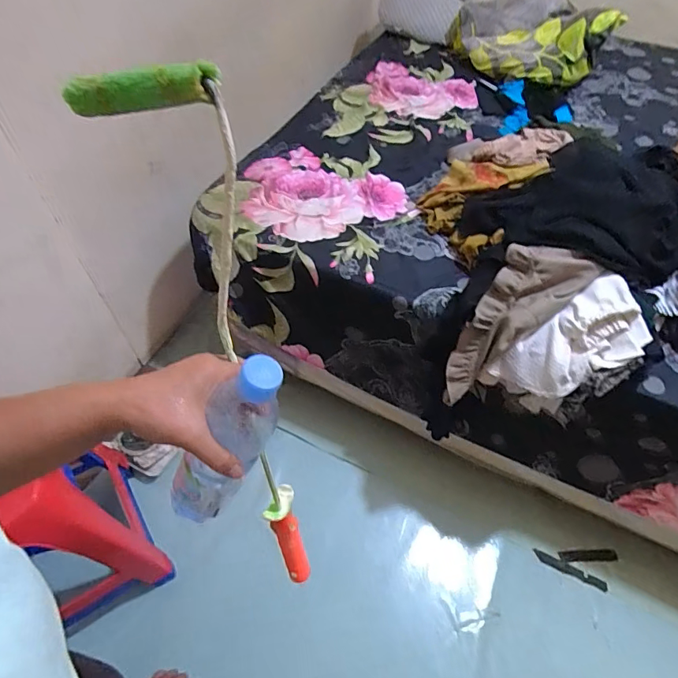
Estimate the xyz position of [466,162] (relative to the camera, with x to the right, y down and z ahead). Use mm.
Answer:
(296, -410, 1076)

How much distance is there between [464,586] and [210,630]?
0.613m

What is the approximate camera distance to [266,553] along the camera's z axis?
1.169m

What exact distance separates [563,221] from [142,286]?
1.160m

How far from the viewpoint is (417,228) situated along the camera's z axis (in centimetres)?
106.2

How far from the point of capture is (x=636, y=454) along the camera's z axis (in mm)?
934

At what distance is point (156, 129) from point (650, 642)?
5.399 ft

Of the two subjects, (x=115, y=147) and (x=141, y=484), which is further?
(x=141, y=484)

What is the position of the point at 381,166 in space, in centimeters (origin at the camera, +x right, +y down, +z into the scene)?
(10.9, -43.7, 117.5)

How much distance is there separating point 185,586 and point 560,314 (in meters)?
1.048

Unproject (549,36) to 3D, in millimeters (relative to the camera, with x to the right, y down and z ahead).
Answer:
(617, -885, 1355)

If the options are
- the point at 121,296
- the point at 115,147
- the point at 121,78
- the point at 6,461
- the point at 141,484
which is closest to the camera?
the point at 121,78

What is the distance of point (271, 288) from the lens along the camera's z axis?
3.601 ft

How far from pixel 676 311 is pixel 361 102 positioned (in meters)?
0.968

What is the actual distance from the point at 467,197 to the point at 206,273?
0.649m

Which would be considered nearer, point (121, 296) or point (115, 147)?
point (115, 147)

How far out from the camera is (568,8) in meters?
1.526

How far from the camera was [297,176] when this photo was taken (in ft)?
3.755

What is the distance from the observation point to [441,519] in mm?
1242

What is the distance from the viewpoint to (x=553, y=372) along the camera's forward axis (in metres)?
0.804

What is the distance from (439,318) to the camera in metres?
0.931

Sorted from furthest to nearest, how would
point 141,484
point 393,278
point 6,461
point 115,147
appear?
point 141,484 > point 115,147 > point 393,278 > point 6,461

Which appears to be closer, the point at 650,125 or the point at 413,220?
the point at 413,220
